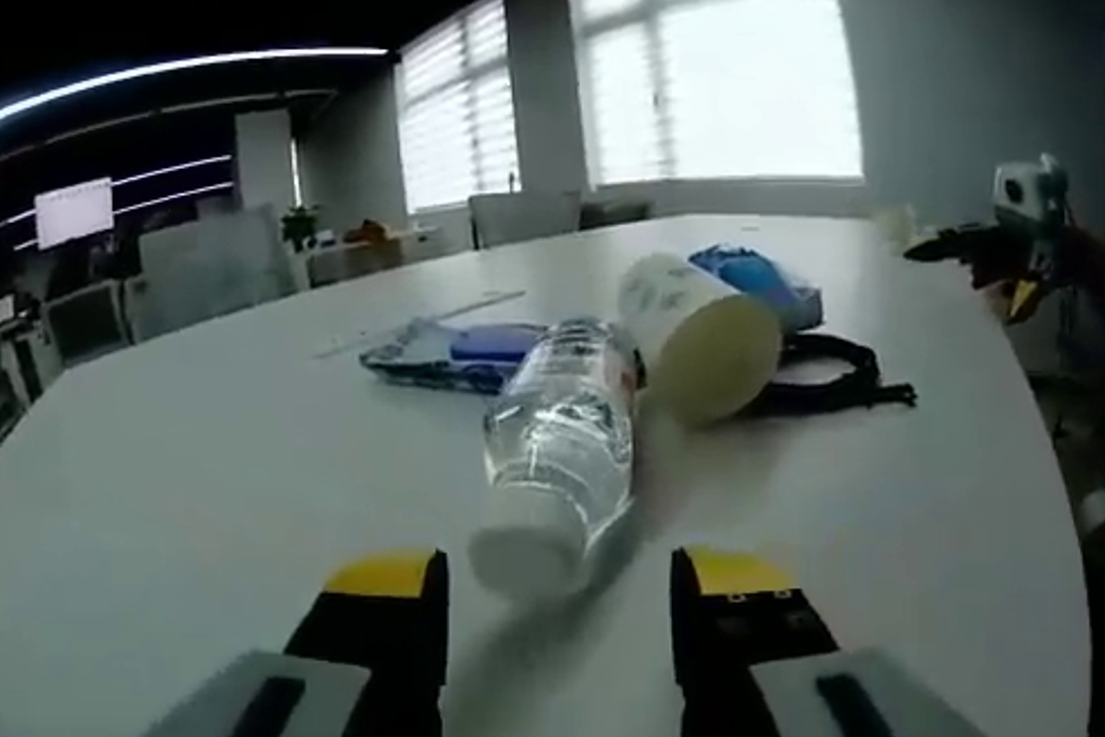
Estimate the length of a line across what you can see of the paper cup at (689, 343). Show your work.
True size ≈ 6.2 cm
Opposite edges: (660, 398), (722, 283)
Size in pixels = √((722 − 660)² + (398 − 283)²) = 131 px
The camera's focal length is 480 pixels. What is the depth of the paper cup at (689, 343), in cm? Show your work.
Distance = focal length × true size ÷ size in pixels = 480 × 6.2 ÷ 131 = 22.7 cm
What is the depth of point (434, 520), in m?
0.19
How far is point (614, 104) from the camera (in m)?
2.84
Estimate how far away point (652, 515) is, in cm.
18.0
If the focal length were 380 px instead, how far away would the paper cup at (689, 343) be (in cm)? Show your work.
Distance = focal length × true size ÷ size in pixels = 380 × 6.2 ÷ 131 = 18.0 cm
